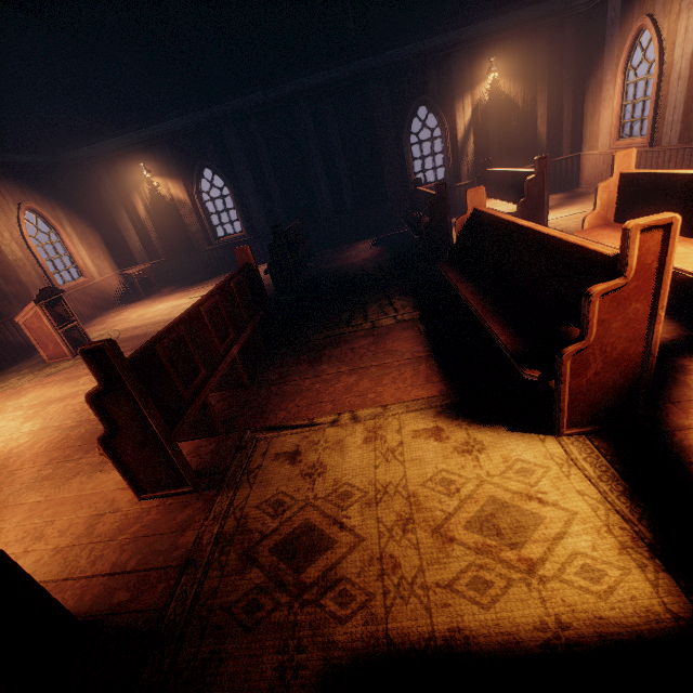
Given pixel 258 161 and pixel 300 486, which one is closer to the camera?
pixel 300 486

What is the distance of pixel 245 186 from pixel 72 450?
8.33 m

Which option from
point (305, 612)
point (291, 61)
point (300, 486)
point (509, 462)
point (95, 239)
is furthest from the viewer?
point (95, 239)

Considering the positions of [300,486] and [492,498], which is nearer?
[492,498]

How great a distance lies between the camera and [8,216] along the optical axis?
314 inches

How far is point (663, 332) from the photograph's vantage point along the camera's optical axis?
3.02m

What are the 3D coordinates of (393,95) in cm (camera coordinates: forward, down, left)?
(873, -631, -119)

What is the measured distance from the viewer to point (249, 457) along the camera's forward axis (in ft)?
9.32

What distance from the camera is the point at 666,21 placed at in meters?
6.10

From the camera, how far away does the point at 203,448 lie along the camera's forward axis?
10.3 ft

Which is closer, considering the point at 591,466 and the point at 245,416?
the point at 591,466

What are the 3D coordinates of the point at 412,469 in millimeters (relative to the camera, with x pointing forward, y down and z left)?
(2316, 822, -438)

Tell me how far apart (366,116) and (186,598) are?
33.6 ft

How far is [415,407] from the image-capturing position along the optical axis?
288 cm

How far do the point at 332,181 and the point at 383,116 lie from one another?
6.63ft

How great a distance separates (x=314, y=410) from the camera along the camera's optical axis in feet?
10.6

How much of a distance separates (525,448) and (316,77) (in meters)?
9.82

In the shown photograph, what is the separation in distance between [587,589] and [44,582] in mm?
3160

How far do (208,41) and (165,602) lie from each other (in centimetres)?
1032

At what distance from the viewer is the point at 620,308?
6.15ft

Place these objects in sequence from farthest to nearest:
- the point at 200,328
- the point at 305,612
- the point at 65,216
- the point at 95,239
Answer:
the point at 95,239 > the point at 65,216 > the point at 200,328 > the point at 305,612

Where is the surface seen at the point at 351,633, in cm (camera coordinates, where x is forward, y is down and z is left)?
(158, 131, -2)

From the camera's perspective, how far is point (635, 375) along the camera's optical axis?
2061 millimetres
